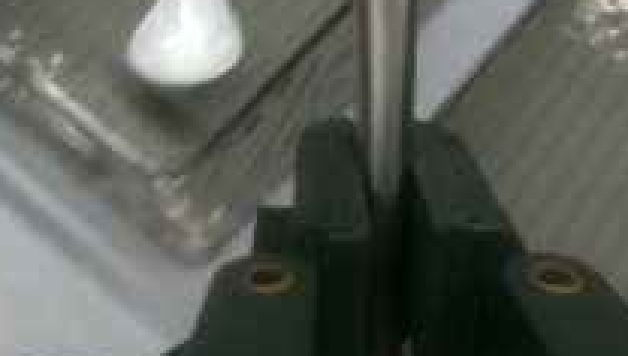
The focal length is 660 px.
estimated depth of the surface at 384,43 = 3.4 inches
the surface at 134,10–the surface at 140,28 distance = 1.2 inches
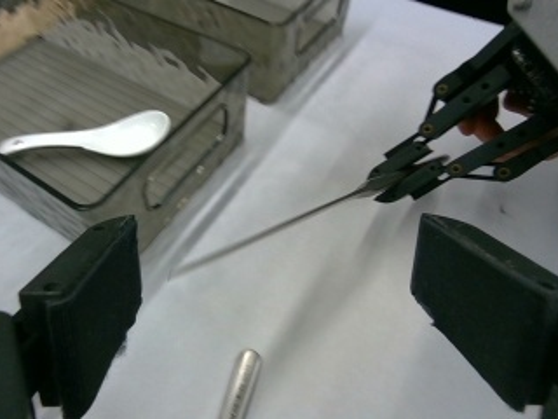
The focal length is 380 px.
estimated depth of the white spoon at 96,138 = 10.8 inches
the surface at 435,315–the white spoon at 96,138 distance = 10.4 inches
